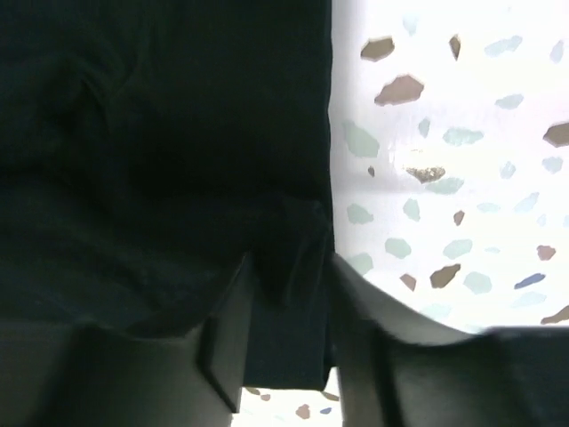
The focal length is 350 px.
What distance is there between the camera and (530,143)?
0.521 ft

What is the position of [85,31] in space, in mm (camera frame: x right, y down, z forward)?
(-86, -78, 144)

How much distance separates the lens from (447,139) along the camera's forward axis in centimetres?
16.3

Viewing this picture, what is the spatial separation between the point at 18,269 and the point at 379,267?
21.4cm

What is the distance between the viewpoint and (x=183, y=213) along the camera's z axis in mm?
180

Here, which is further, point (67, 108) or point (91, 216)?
point (91, 216)

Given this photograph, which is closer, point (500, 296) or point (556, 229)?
point (556, 229)

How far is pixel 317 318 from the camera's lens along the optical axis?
19.6cm

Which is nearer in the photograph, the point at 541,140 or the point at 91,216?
the point at 541,140

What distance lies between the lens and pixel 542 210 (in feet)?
0.570

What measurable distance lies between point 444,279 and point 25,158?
23.7 centimetres

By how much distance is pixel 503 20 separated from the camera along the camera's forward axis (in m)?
0.137

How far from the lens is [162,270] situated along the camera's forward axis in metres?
0.199

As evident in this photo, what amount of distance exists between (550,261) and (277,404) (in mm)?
222

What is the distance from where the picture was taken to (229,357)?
9.5 cm

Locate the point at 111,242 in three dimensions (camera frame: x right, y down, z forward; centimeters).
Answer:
(-10.0, 1.3, 19.4)

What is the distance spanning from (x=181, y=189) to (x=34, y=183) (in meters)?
0.085

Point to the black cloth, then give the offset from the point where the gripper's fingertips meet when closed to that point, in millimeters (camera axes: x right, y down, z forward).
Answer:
(161,133), offset (-60, -58, 15)
